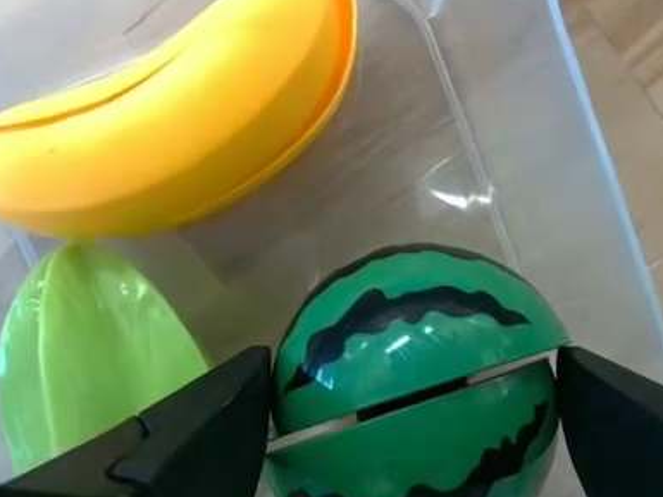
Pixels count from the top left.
(1) What depth does the camera see the spot at pixel <52, 406> at?
Solution: About 10.9cm.
(2) How long would a straight line from the toy watermelon at pixel <412, 401> to the spot at pixel <627, 102> be?
Solution: About 10.6cm.
(3) What's the distance to the toy watermelon at pixel <412, 401> from the camera position?
Solution: About 8.5cm.
(4) Can you estimate how far the banana at pixel <147, 119> is from the spot at pixel <16, 417>?
Solution: About 6.5cm.
(5) For my depth test, please say which of the spot at pixel <73, 203> and the spot at pixel <627, 102> is the farther object.
Solution: The spot at pixel <627, 102>.
(6) Distance of the banana at pixel <147, 119> from the lens?
Solution: About 10.9cm.
